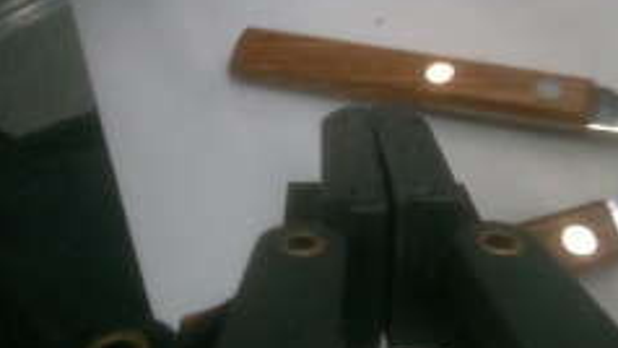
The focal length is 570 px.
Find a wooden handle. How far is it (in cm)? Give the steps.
Position in the image: (333, 66)
Endpoints: (235, 53), (592, 106)
Apparent size = sqrt((592 - 235)^2 + (106 - 53)^2) = 361 px
True size: about 9.7 cm
Distance from the camera = focal length * true size / apparent size = 570 * 9.7 / 361 = 15.3 cm
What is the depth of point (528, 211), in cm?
13.5
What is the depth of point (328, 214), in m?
0.076
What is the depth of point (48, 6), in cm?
119.0
